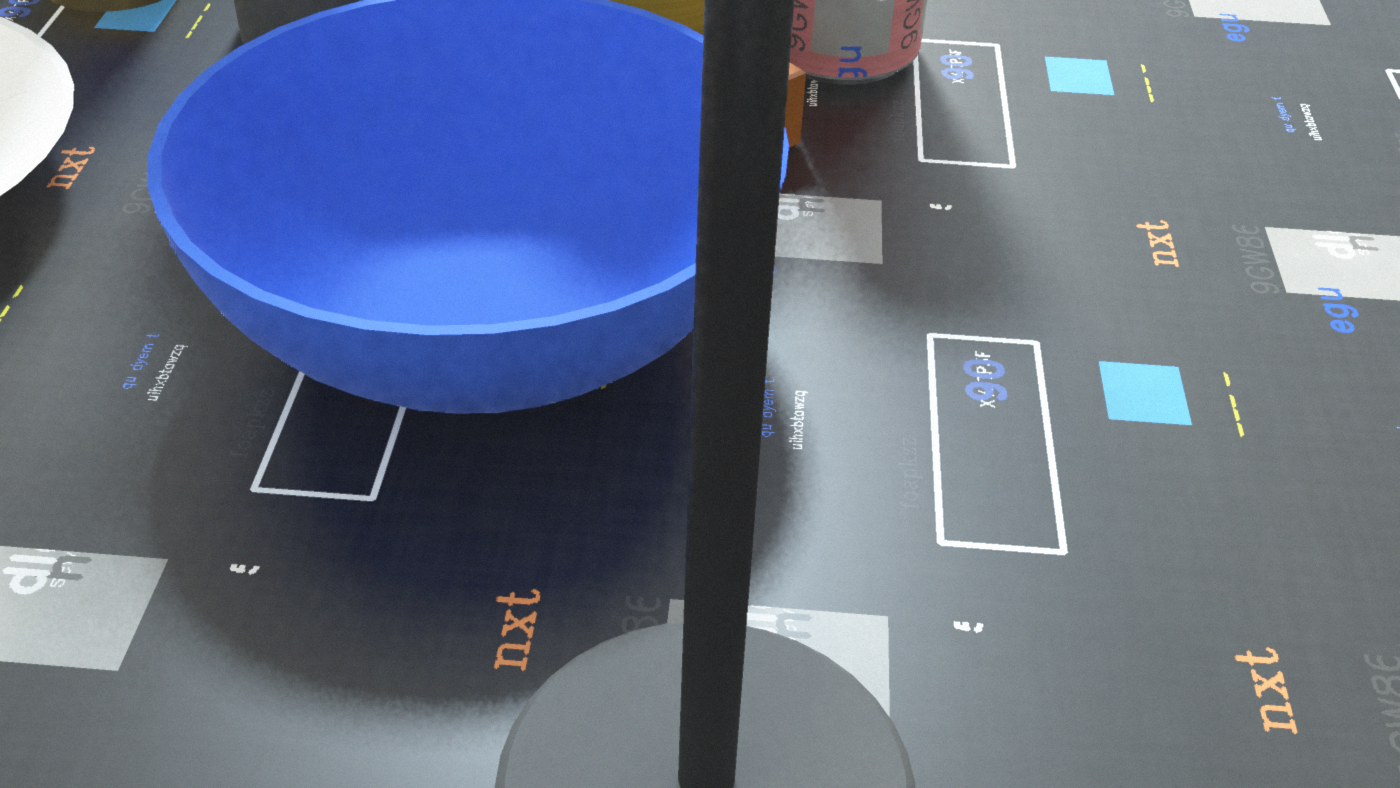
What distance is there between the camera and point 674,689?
0.305 metres

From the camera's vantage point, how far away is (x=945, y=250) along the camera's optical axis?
1.414ft

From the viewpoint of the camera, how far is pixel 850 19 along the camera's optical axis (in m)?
0.477

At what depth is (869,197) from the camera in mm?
449

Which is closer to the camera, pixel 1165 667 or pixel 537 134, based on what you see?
pixel 1165 667

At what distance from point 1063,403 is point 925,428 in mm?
37

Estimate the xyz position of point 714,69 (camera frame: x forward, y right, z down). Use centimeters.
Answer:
(18.7, 0.2, -3.9)

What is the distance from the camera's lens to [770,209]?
20.0 cm

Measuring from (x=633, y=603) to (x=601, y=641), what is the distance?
0.040 ft

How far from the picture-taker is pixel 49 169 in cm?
44.8

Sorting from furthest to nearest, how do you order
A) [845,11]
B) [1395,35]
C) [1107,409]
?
1. [1395,35]
2. [845,11]
3. [1107,409]

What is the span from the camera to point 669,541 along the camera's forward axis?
34.6 cm

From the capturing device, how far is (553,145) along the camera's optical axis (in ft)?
1.420

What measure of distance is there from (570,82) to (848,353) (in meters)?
0.112

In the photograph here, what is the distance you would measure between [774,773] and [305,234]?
0.199 meters

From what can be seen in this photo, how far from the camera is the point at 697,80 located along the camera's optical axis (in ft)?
1.346

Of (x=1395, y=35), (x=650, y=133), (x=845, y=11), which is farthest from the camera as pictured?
(x=1395, y=35)

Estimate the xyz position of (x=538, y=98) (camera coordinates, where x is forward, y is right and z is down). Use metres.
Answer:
(0.433, -0.045, -0.083)

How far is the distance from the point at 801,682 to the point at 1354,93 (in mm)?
314

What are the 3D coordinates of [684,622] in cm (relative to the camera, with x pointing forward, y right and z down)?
(25.8, -0.3, 3.8)

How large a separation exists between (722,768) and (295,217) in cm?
20.2

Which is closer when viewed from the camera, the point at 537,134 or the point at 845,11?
the point at 537,134

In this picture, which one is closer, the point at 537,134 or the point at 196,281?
the point at 196,281
